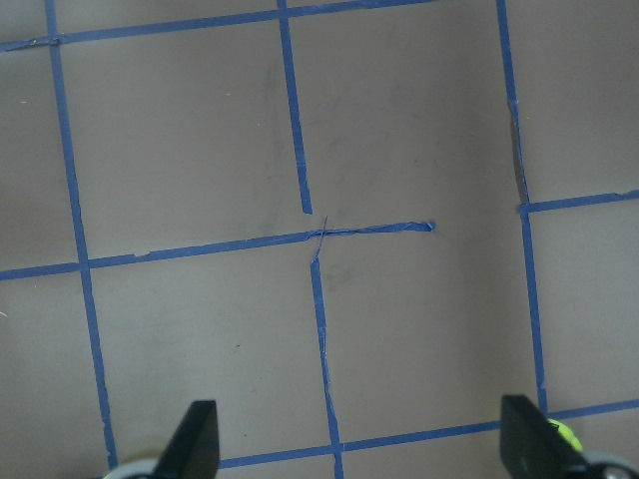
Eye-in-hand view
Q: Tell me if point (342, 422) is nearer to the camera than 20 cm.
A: No
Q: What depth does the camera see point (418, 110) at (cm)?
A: 50.3 cm
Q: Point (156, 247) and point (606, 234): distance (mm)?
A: 498 mm
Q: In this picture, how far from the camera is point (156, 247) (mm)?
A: 499 mm
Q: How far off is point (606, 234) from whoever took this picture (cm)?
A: 51.9 cm
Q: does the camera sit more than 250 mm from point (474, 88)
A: Yes
